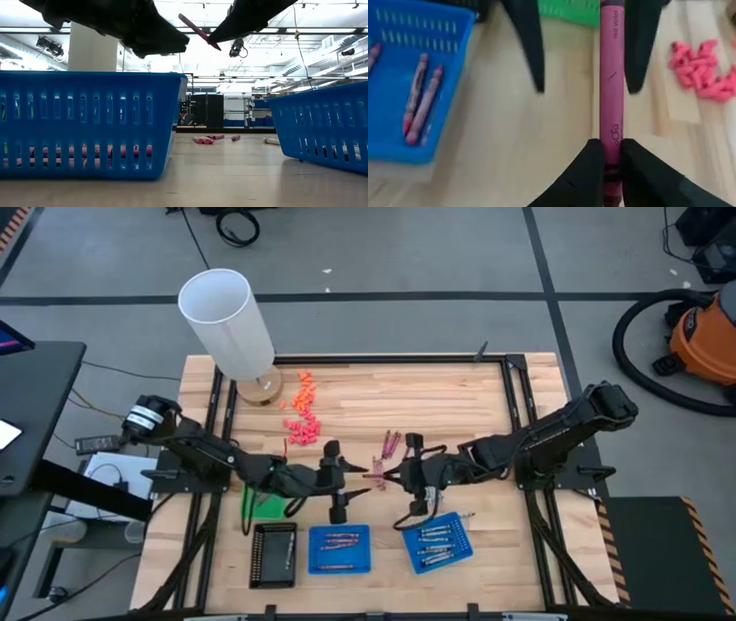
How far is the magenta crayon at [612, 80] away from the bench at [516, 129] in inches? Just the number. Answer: 8.4
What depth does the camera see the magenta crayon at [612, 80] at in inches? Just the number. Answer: 3.8
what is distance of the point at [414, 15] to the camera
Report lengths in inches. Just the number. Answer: 12.0
